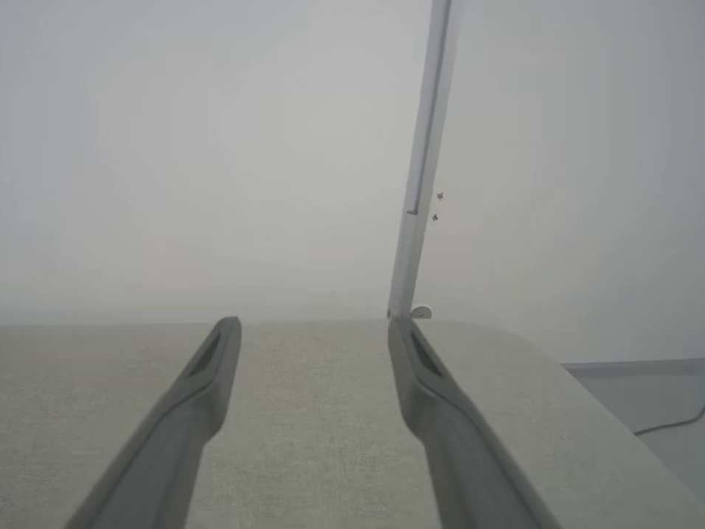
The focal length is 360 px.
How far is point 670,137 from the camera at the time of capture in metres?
0.733

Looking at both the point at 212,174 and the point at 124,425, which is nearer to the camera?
the point at 124,425

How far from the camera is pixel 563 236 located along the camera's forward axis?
0.778m

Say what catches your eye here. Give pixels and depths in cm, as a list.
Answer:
- pale wall (131,148): 46.4 cm

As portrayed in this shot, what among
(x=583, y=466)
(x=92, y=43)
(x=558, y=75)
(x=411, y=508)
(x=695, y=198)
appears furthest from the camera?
(x=695, y=198)

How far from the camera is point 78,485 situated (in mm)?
220

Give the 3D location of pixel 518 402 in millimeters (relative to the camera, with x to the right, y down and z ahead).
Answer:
(159, 134, 371)

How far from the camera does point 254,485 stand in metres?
0.245

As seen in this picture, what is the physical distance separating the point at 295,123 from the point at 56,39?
313 millimetres

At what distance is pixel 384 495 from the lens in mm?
256

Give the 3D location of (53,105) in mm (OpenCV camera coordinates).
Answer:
(-387, -208, 417)

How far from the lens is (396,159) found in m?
0.557

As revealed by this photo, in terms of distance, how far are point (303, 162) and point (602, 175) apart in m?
0.577

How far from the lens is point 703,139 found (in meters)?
0.753

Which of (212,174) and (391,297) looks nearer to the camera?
(212,174)

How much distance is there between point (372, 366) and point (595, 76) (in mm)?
626

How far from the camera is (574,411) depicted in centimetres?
37.3

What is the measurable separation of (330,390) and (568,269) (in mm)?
677
